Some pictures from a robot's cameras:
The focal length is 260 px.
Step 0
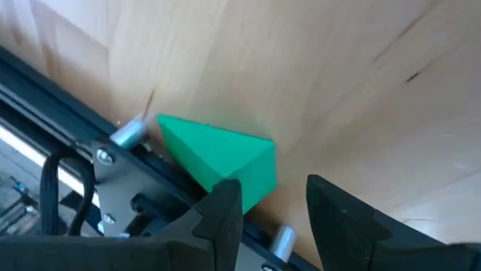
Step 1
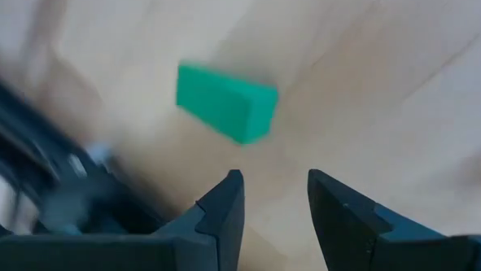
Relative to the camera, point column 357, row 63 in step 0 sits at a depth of 7.5 centimeters.
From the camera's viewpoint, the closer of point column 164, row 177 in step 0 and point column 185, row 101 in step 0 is point column 185, row 101 in step 0.
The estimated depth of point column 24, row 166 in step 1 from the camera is 22.7 centimeters.
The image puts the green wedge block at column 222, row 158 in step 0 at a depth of 10.9 centimeters.
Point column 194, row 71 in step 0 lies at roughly 10.3 centimeters from the camera.
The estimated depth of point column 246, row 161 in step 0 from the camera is 10.6 centimeters.
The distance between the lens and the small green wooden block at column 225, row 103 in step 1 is 14.8 centimeters.
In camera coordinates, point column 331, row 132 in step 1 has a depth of 15.5 centimeters.
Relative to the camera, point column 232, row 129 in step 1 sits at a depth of 15.0 centimeters.
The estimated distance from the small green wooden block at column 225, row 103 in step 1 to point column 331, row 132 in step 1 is 6.5 centimeters.
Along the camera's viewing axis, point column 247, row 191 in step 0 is 11.4 centimeters out.
